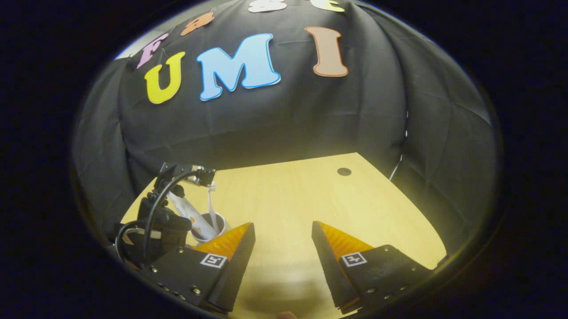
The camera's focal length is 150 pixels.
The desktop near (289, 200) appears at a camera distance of 412 millimetres.
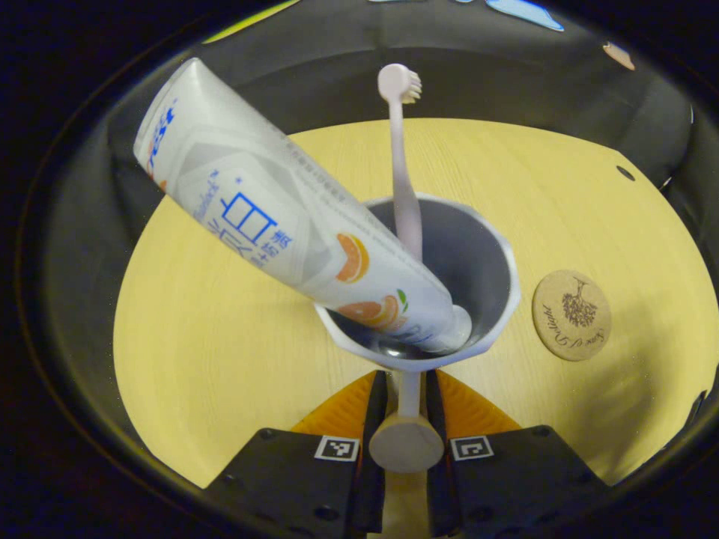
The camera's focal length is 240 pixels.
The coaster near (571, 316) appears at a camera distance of 153 millimetres.
